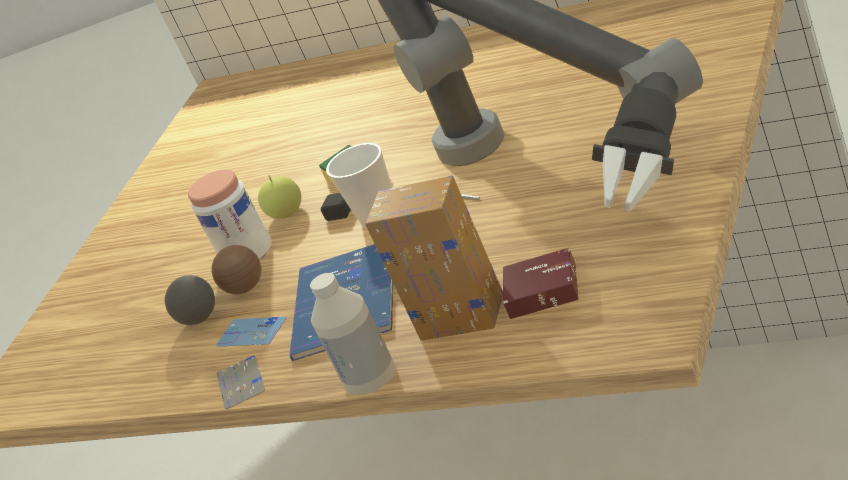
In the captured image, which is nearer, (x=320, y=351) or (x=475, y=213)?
(x=320, y=351)

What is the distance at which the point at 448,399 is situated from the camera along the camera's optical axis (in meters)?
1.82

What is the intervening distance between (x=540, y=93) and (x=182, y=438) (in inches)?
51.15

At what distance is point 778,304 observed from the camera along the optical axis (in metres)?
2.75

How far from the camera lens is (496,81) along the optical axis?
238.4 cm

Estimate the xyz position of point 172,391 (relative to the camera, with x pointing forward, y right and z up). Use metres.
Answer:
(2.017, -0.318, -0.192)

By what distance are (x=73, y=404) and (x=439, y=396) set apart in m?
0.54

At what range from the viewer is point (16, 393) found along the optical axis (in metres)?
2.16

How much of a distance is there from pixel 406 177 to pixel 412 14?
24.1 cm

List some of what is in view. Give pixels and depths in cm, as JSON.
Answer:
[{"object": "ball", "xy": [189, 300], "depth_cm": 208.7}, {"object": "plug", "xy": [335, 207], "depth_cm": 220.5}]

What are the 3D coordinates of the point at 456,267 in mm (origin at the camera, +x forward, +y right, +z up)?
(1826, 37, -32)

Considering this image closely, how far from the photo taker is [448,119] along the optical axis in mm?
2193

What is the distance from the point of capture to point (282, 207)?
224.7 centimetres

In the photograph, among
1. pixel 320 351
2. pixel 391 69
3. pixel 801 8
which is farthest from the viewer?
pixel 391 69

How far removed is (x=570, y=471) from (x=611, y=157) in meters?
0.98

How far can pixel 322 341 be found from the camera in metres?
1.83

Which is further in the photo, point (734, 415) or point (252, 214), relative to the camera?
point (734, 415)

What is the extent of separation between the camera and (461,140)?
2.20 m
